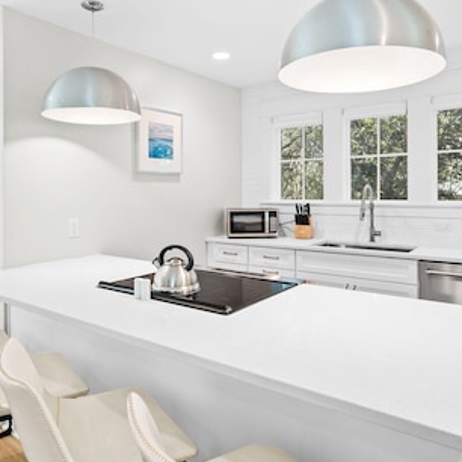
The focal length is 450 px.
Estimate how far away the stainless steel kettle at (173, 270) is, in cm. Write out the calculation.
Endpoints: (176, 244), (176, 294)
Actual size ≈ 21.7 cm
Size in pixels = 294 - 244 = 50 px
Distance from the camera = focal length * actual size / size in pixels = 450 * 21.7 / 50 = 195.3 cm
